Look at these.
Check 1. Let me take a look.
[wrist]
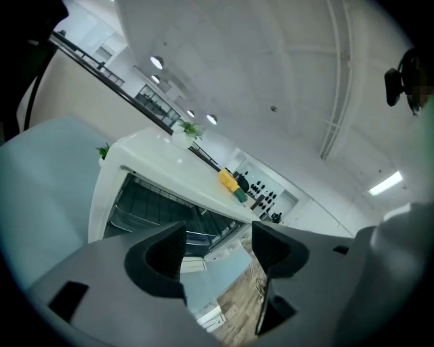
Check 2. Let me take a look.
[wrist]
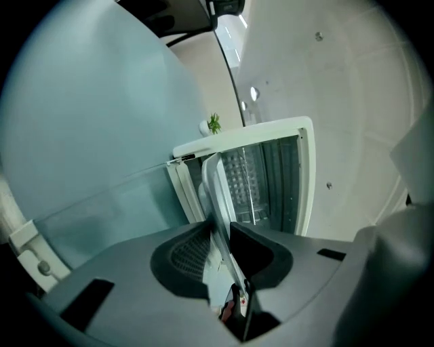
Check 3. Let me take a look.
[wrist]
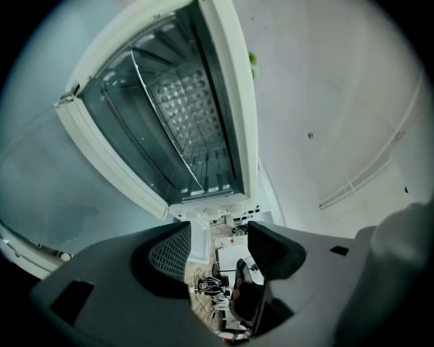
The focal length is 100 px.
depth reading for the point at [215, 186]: 0.27 metres
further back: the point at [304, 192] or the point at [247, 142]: the point at [304, 192]
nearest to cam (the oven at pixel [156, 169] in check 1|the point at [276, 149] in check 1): the oven at pixel [156, 169] in check 1
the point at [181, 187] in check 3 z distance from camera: 0.30 metres
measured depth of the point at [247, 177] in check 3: 0.18 metres
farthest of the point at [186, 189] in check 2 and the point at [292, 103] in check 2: the point at [292, 103] in check 2
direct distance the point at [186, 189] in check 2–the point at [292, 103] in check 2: 4.24 metres
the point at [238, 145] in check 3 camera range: 0.14 metres
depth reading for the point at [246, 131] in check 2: 0.15 metres
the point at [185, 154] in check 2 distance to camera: 0.17 metres
